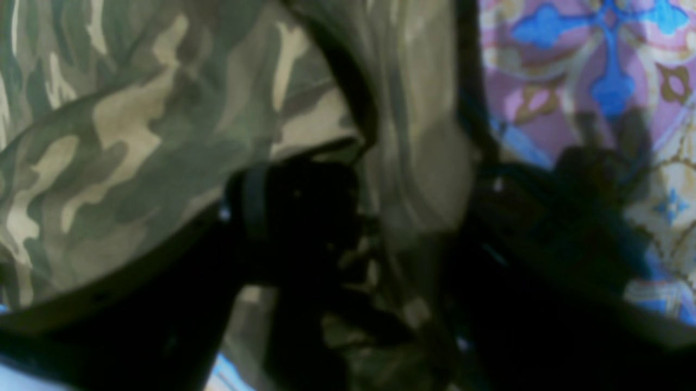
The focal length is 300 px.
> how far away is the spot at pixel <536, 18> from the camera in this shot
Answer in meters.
0.077 meters or so.
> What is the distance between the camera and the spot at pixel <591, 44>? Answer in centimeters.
Close to 7.6 centimeters.
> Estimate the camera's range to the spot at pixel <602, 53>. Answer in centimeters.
Somewhere near 7.6 centimeters.
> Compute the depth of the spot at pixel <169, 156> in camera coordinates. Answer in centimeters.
About 11.2 centimeters.
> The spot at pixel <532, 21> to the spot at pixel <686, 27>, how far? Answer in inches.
My estimate is 1.3 inches.
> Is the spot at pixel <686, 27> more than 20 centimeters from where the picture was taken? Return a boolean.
false
